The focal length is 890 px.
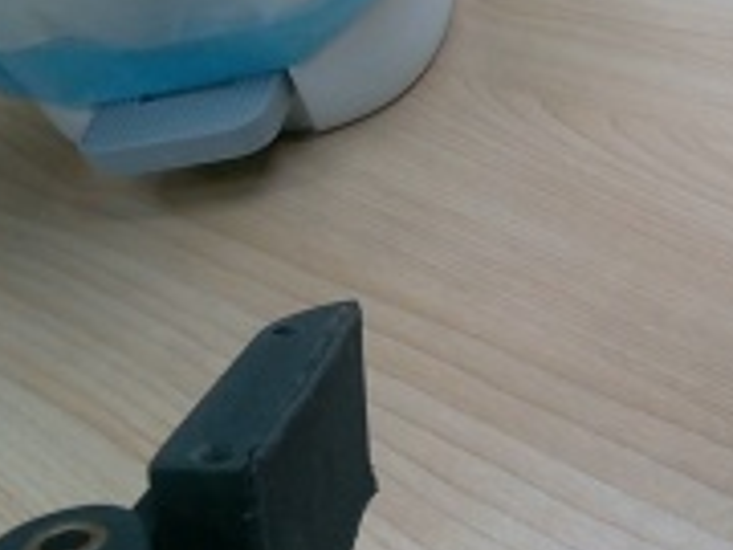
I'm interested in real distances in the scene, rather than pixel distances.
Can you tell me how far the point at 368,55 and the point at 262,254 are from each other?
0.081 m

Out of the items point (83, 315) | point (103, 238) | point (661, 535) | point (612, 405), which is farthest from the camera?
point (103, 238)

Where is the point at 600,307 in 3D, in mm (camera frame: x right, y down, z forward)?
(64, 9, 235)

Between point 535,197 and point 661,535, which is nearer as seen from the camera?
point 661,535

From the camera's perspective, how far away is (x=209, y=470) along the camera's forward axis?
0.233 ft

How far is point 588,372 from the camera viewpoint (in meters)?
0.221

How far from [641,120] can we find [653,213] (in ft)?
0.159

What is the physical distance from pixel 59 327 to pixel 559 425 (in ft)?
0.551

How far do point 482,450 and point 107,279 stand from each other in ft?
0.499

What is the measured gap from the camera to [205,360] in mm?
268

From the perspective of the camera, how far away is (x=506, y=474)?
0.207m

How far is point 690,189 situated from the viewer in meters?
0.257

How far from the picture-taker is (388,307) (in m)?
0.260

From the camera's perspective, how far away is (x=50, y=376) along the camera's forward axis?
0.284 meters

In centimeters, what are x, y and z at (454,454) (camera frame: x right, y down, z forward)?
(2.2, 4.4, 21.7)

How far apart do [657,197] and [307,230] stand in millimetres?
113

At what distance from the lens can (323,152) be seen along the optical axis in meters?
0.328

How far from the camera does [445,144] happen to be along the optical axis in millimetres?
310

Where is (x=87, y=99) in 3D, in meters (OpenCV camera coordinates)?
(-0.093, -0.060, 0.331)

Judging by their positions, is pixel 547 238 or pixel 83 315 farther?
pixel 83 315

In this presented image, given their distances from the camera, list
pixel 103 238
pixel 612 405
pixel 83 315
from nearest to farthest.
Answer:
pixel 612 405
pixel 83 315
pixel 103 238

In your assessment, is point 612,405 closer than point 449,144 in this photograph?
Yes

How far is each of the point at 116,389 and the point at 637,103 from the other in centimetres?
18.8
